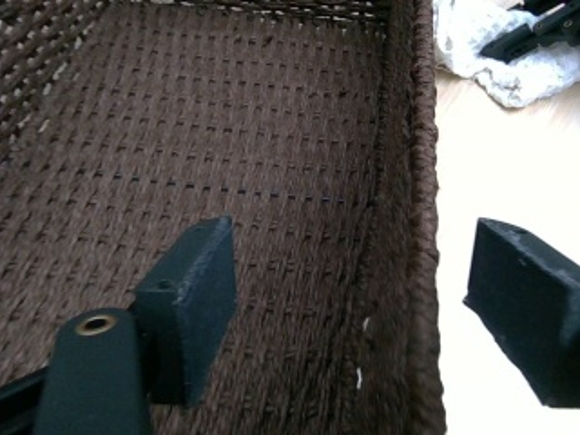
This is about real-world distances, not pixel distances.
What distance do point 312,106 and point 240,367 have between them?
191 mm

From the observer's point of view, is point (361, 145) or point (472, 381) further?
point (361, 145)

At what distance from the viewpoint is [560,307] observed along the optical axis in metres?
0.07

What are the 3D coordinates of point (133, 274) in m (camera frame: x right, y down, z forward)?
(-0.091, 0.033, 0.236)

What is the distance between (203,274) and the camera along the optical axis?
0.08 meters

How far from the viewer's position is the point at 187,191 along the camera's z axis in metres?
0.27

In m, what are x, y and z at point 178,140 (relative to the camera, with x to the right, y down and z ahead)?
(-0.079, -0.055, 0.286)

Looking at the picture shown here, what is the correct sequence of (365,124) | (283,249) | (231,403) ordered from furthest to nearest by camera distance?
(365,124), (283,249), (231,403)

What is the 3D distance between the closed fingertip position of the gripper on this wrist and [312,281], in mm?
121

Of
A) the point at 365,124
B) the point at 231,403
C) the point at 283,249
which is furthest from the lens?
the point at 365,124

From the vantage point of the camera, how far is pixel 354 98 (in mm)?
301

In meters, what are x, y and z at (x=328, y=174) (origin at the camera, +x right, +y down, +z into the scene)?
(0.027, -0.029, 0.267)

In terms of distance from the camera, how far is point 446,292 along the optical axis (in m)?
0.24

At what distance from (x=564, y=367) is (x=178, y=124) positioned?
0.914ft

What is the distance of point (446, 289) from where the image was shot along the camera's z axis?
238mm

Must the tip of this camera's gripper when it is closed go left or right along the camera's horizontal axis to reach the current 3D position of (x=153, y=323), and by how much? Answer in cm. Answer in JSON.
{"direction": "left", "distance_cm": 4.2}

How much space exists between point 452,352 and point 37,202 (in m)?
0.27

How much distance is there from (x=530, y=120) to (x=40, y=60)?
38.0cm

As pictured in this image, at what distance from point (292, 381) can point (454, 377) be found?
9.0 centimetres

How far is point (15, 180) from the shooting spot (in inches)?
10.68

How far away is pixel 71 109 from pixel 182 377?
29.1 cm

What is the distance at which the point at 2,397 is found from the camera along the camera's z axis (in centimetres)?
6.2

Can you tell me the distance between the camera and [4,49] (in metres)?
0.27

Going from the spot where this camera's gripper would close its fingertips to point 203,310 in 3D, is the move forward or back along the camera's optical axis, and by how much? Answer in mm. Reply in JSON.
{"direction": "back", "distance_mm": 32}

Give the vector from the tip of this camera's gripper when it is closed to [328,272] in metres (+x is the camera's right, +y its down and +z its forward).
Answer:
(0.005, 0.025, 0.120)

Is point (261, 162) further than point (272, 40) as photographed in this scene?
No

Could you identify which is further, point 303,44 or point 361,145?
point 303,44
